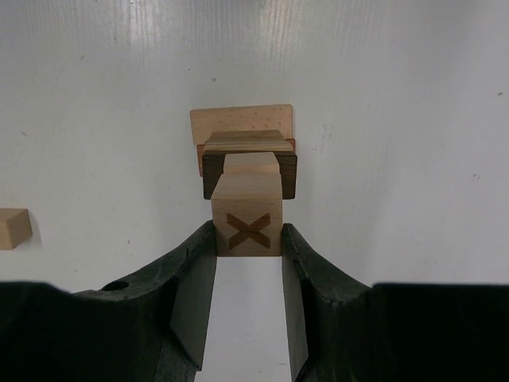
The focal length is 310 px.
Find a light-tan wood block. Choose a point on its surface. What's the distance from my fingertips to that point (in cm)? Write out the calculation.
Where the fingertips would meet: at (249, 228), depth ≈ 14.9 cm
Light-tan wood block: at (14, 219), depth ≈ 28.8 cm
Forward = object depth - fingertip depth = 28.8 - 14.9 = 13.9 cm
Right of the fingertips ≈ -22.4 cm
Down from the fingertips ≈ 0.9 cm
Straight-line distance = √(forward² + right² + down²) = √(13.9² + (-22.4)² + 0.9²) = 26.4 cm
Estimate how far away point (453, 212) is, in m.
0.336
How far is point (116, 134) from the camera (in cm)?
28.6
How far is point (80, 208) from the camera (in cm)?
30.8
